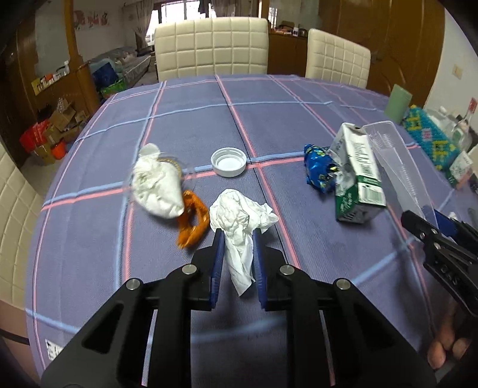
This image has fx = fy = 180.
Q: What does the white screw cap near 229,162 measure across (centimeters)? Reply in plain English.
A: I'd put it at 4.0 centimetres.
Q: Estimate, in the real 3D scene, the distance from the purple plaid cloth near 185,119 to the orange wrapper near 194,222. Give it in centimeters. Reply in plain English.
A: It comes to 19.2 centimetres.
Q: Which of the purple plaid cloth near 185,119 or the white screw cap near 229,162 is the shorter distance from the camera? Reply in plain English.
A: The white screw cap is nearer the lens.
Q: I want to know how far the orange wrapper near 194,222 is from the camera. Give it in centimeters. Reply in plain English.
A: That's 16.4 centimetres.
